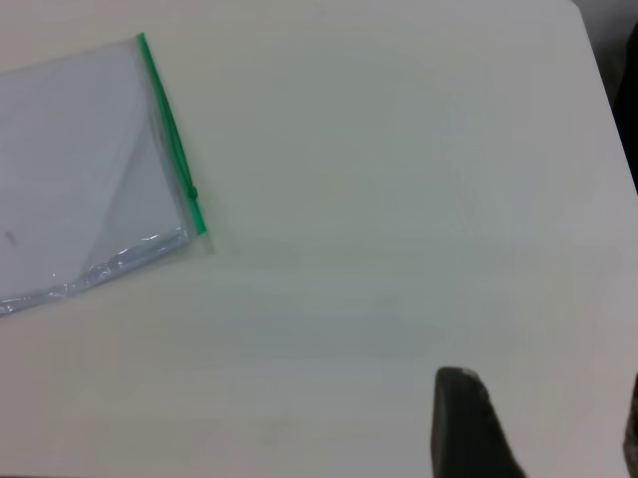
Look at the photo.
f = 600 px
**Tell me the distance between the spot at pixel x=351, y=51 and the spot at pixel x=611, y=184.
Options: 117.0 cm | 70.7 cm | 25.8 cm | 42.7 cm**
25.8 cm

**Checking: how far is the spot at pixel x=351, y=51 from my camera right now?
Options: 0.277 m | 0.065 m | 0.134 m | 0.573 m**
0.573 m

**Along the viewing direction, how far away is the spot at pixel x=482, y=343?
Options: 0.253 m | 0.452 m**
0.452 m

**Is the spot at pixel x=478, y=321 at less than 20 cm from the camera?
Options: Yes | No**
No

